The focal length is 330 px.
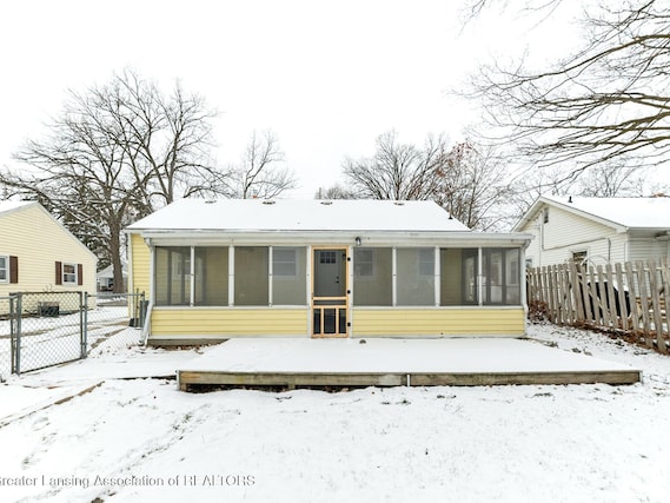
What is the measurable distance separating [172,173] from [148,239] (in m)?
17.0

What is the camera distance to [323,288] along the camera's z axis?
7.52 metres

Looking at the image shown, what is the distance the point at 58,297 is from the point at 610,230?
2324 cm

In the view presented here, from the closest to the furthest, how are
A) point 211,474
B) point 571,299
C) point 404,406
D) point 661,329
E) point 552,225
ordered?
point 211,474, point 404,406, point 661,329, point 571,299, point 552,225

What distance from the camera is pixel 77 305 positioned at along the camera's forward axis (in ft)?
50.8

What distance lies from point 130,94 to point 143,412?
23.7 metres

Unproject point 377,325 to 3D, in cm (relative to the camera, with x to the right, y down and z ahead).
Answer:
(95, 167, 744)

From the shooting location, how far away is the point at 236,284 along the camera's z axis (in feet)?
24.0

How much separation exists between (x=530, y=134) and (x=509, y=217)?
2091 cm

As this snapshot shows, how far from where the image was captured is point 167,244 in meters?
7.19

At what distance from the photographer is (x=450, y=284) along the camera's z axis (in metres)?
7.50

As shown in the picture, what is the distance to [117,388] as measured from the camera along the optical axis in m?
4.67

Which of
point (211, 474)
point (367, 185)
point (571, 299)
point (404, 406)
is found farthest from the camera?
point (367, 185)

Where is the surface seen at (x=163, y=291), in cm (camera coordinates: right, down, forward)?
(-377, 88, 723)

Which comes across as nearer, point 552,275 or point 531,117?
point 531,117

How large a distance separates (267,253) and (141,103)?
20518 mm

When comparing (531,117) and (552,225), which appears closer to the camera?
(531,117)

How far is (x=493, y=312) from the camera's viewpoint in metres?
7.53

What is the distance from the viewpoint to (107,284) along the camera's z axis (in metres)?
43.4

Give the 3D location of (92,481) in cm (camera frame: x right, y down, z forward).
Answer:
(-198, 187, 269)

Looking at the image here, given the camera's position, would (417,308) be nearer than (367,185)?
Yes

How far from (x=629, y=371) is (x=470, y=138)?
491cm

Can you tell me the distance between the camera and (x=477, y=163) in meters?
20.5
